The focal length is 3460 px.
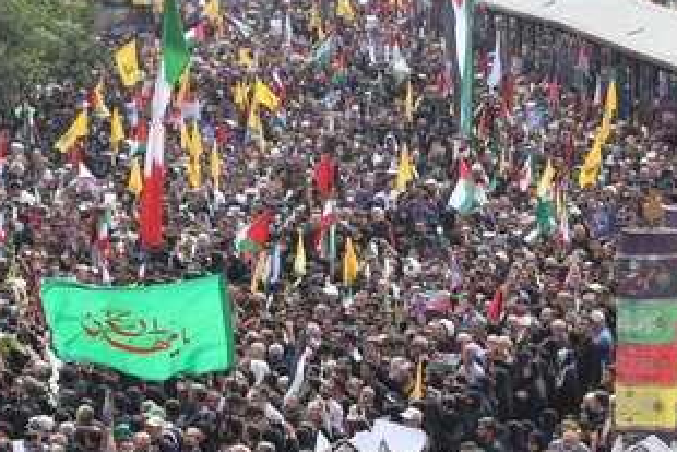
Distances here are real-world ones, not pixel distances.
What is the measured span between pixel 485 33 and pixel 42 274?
3705cm

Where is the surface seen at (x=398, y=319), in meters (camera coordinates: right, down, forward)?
(0.49, 0.77, 28.56)

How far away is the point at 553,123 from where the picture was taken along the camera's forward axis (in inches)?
1802

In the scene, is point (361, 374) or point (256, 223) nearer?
point (361, 374)

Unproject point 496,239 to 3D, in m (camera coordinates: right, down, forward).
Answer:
(1.46, 0.12, 32.09)

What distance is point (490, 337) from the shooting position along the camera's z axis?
82.0ft

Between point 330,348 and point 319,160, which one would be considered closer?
point 330,348

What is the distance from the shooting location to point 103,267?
102 feet

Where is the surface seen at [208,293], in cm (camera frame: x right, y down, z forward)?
(-82, 43, 2174)

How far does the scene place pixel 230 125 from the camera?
147 feet

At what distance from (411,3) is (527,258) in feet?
144

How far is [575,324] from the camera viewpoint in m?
26.2

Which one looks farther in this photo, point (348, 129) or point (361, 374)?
point (348, 129)

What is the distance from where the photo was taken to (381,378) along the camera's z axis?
23855 mm

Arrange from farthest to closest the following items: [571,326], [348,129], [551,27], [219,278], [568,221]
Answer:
[551,27]
[348,129]
[568,221]
[571,326]
[219,278]

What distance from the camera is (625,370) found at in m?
23.3

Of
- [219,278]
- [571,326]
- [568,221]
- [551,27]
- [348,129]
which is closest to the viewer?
[219,278]

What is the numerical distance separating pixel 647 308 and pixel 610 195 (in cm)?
1241

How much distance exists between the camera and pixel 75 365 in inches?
927

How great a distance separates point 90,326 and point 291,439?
1.89 meters

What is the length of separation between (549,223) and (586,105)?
20.2 m

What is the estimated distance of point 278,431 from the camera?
20898 millimetres

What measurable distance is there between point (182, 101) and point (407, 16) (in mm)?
28353
